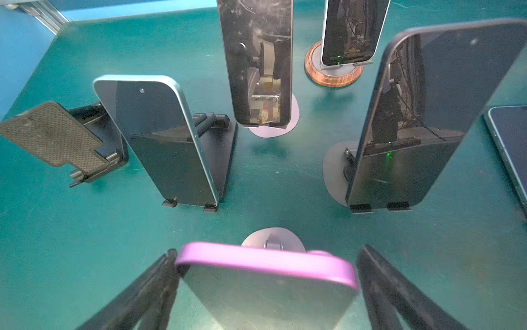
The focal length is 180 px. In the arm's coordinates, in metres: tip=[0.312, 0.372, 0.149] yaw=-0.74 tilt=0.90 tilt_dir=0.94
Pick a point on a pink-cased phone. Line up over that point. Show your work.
Pink-cased phone: pixel (266, 277)
Spot straight below the gripper: (262, 257)
Error right in the picture ≈ 0.005 m
Error up in the picture ≈ -0.004 m
Picture right, in the arm's axes = (cos(yaw), sin(yaw)) = (cos(-0.74), sin(-0.74)) = (0.738, -0.674)
Picture up, in the arm's axes = (-sin(yaw), cos(yaw)) = (0.674, 0.738)
Move = error right * picture right + error up * picture up = 0.005 * (0.738, -0.674) + (-0.004) * (0.674, 0.738) = (0.001, -0.006) m
New position = tip + move = (0.312, 0.372) + (0.001, -0.006) = (0.313, 0.366) m
Distance to move = sqrt(0.001^2 + (-0.006)^2) = 0.006 m
Lined up to begin with (within 0.02 m)? 0.006 < 0.02, so yes
